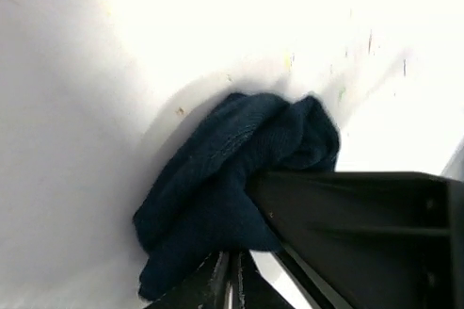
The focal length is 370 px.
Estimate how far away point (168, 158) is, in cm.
13.7
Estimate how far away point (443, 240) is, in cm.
12.4
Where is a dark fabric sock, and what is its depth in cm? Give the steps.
Location: (197, 211)
Edge pixels: (171, 158), (267, 224)
Apparent size = √((267 - 171)² + (224 - 158)²) = 116 px
True size ≈ 4.3 cm
Depth = focal length · true size / apparent size = 370 · 4.3 / 116 = 13.7 cm
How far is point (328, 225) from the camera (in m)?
0.137
